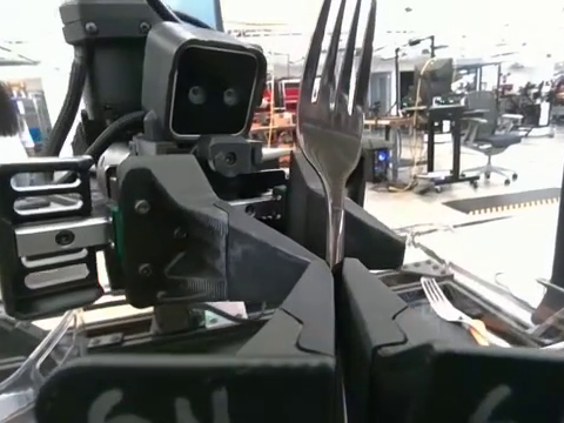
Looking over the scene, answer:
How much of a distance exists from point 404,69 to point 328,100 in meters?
5.227

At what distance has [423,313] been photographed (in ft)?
1.528

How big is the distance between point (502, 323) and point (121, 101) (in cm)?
43.7

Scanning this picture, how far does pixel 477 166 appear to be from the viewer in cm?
465.2

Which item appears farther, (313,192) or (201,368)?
(313,192)

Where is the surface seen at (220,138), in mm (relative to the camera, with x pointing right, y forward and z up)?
(-32, 196, 38)

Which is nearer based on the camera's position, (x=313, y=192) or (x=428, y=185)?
(x=313, y=192)

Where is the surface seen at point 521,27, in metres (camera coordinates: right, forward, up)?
(2.991, 4.672, 2.303)

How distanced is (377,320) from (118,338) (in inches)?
17.12

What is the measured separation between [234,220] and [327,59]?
64 mm

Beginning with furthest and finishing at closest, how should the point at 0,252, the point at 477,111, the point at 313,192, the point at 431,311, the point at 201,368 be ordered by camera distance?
the point at 477,111 → the point at 431,311 → the point at 313,192 → the point at 0,252 → the point at 201,368

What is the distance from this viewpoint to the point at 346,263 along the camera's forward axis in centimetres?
10.0

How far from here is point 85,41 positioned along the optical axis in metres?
0.210

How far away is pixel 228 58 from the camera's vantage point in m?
0.185

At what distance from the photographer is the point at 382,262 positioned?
14.9 cm

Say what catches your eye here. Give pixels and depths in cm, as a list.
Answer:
- dark fork [333,106]: 12.5 cm

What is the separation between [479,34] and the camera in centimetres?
469.5

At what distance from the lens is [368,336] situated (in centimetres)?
6.7
